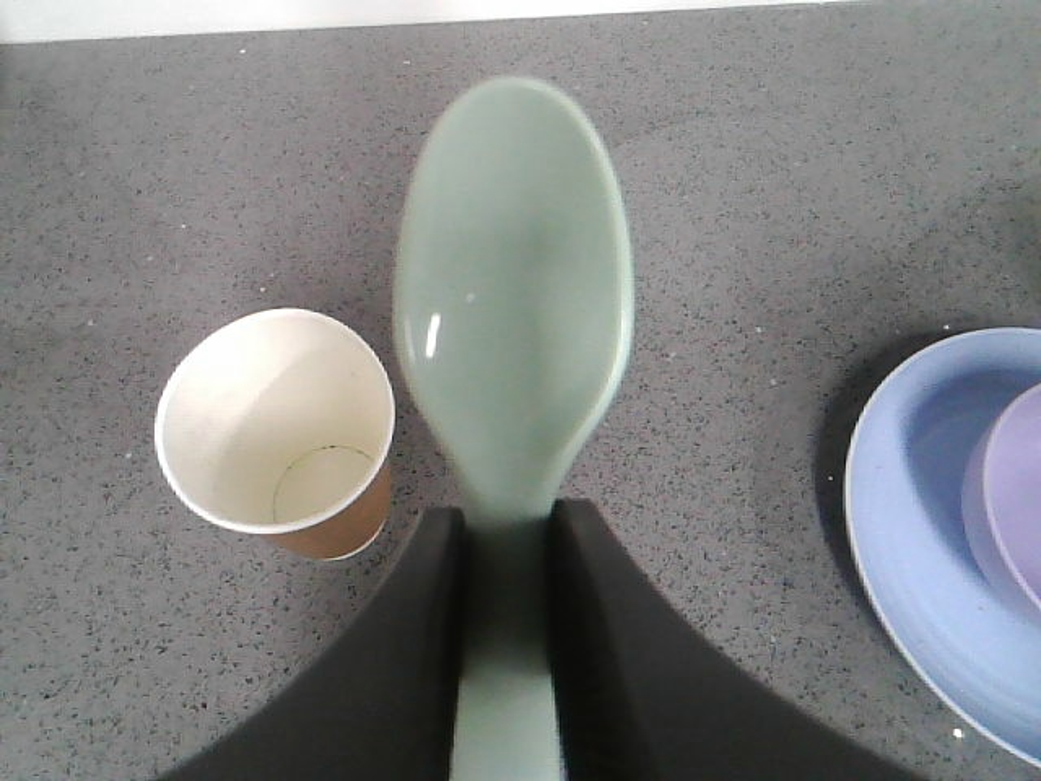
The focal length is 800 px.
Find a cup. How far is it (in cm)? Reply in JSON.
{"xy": [278, 427], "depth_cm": 38.9}
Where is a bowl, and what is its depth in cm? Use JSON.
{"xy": [1017, 506], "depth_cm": 41.4}
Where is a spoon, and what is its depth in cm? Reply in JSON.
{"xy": [513, 342], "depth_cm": 12.1}
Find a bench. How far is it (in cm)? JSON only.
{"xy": [148, 196], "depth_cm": 50.0}
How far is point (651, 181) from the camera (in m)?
0.514
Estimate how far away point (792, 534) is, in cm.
41.3
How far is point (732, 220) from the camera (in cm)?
50.1
